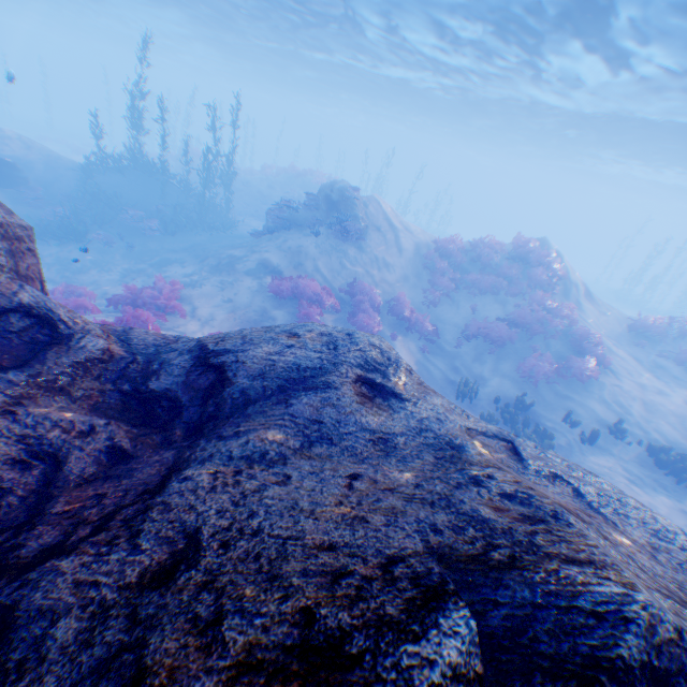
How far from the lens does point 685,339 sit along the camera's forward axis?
16.0 m

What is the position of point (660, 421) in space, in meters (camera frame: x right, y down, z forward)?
(11.10, 2.72, 12.02)

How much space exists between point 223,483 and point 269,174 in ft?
105

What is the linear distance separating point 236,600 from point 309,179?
30.5 meters

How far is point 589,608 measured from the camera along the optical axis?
5.62 ft

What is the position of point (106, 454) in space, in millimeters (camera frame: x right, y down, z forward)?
(-2221, 1042, 3223)

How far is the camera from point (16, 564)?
2.16 m

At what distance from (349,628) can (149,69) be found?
329 ft

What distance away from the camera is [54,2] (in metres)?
36.0

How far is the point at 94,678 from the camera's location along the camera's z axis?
56.7 inches

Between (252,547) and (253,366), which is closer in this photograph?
(252,547)

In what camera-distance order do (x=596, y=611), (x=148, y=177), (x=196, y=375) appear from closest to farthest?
1. (x=596, y=611)
2. (x=196, y=375)
3. (x=148, y=177)

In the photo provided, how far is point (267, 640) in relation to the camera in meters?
1.36

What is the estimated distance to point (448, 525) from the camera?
96.3 inches

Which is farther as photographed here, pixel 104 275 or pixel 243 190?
pixel 243 190

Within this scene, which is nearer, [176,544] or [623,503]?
[176,544]

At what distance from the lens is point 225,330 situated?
38.1 ft

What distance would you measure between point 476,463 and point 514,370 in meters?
11.1

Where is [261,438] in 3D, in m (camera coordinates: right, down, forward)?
(-0.81, 0.94, 3.41)

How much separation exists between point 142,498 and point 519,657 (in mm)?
2634

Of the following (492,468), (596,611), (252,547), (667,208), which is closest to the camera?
(596,611)

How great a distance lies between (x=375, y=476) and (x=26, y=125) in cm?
6423

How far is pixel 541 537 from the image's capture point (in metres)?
2.28
